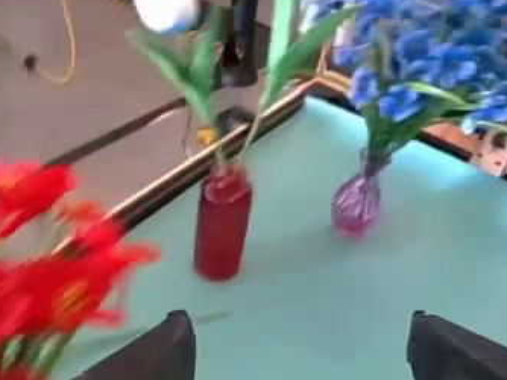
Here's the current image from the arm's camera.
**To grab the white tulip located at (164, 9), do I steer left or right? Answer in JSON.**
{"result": "left"}

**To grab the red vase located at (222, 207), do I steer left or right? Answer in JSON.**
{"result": "left"}

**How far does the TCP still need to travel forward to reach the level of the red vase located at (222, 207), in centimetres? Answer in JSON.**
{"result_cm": 35.2}

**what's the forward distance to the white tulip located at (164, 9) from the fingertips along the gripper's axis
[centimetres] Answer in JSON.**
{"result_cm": 22.2}

